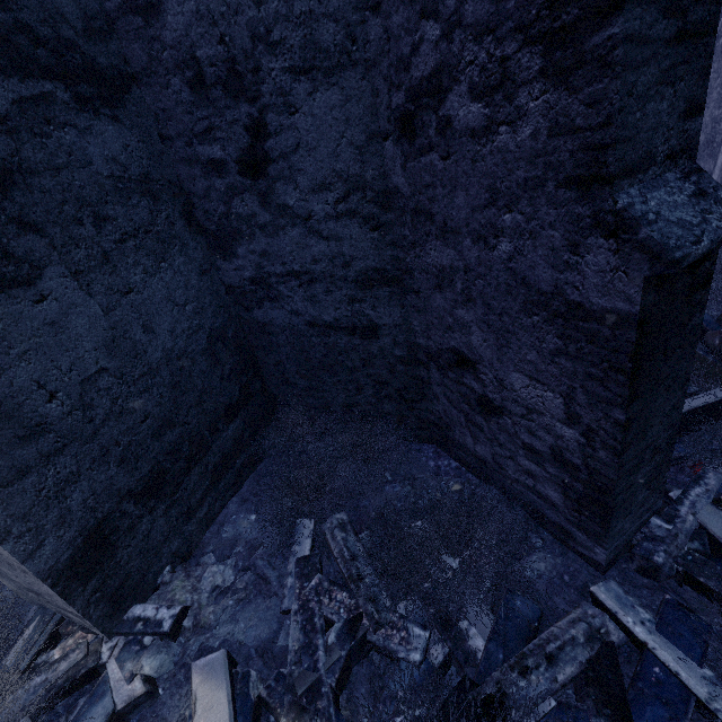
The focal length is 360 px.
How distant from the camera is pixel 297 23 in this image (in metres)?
2.29

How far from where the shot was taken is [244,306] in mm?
3727

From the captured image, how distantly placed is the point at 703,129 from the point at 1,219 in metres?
11.1

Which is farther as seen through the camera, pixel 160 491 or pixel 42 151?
pixel 160 491

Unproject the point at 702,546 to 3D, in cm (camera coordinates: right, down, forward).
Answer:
(218, 119, 231)

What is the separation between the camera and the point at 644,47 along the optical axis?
4.24ft

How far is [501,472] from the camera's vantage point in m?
2.93

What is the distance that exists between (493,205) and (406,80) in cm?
92

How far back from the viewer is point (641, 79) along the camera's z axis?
4.37 feet

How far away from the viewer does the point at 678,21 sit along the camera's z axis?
4.36 ft

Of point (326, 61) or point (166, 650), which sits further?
point (166, 650)

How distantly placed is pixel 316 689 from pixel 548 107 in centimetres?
319

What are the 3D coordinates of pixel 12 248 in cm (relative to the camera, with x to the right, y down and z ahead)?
(-206, -66, 214)

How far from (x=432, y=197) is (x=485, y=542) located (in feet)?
7.70

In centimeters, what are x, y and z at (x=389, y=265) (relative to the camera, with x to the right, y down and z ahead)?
(23, -77, 293)

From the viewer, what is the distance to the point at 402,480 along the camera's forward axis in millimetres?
3480

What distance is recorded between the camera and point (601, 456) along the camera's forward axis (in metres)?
2.02

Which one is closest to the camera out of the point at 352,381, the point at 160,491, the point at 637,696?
the point at 637,696

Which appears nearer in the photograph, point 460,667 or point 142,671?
point 460,667

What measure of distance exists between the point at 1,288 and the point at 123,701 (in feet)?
8.58

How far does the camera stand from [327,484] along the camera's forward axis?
3311mm

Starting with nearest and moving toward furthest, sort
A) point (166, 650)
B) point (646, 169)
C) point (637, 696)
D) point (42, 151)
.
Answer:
1. point (646, 169)
2. point (637, 696)
3. point (42, 151)
4. point (166, 650)

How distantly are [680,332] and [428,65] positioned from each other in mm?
1893
